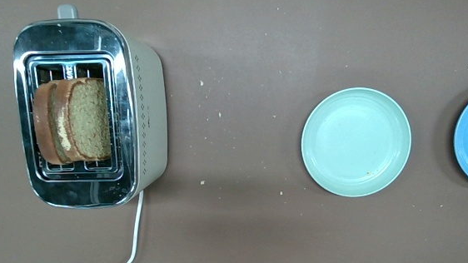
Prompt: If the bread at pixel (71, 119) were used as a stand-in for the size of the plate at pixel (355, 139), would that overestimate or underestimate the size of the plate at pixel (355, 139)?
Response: Underestimate

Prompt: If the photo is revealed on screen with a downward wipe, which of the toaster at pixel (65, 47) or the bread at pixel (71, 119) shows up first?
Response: The toaster

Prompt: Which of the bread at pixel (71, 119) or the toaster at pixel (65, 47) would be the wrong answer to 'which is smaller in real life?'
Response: The toaster

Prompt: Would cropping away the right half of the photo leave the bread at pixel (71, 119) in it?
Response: Yes

